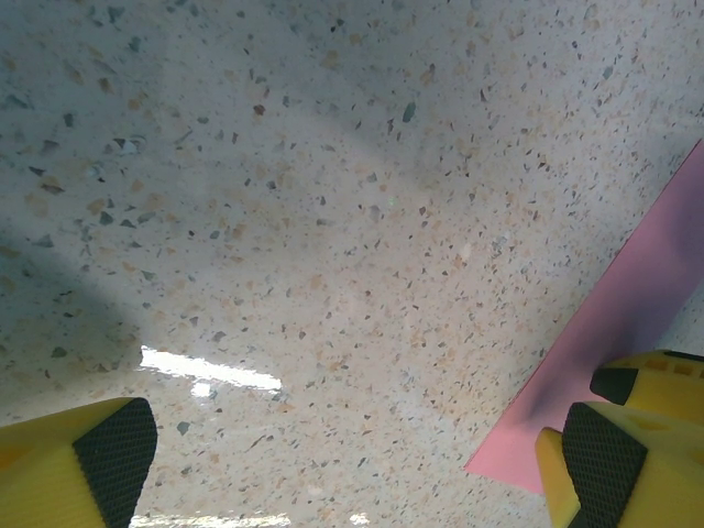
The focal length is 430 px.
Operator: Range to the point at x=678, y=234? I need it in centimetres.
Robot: Approximately 22.1 cm.
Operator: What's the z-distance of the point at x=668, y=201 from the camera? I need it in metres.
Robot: Approximately 0.203 m.
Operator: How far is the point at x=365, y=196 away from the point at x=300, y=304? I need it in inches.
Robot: Approximately 1.4 in.
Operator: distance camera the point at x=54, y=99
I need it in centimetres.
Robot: Approximately 7.7 cm.
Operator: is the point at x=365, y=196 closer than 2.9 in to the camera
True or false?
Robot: False.
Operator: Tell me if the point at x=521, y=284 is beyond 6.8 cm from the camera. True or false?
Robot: True.
